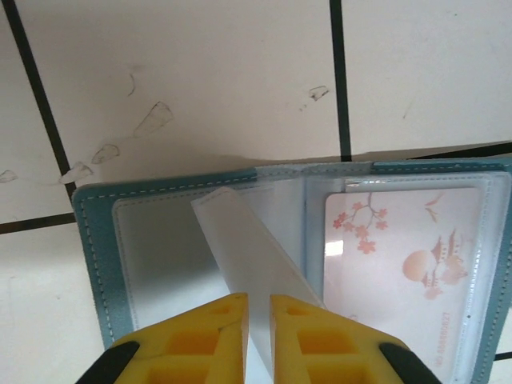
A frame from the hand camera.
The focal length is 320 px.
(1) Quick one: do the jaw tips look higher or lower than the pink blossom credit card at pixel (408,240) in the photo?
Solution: lower
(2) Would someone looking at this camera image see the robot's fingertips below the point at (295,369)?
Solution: no
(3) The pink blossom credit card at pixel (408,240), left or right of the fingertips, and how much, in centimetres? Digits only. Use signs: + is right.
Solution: 5.5
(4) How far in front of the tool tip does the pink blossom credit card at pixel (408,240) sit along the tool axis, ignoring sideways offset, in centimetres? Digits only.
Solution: 2.7
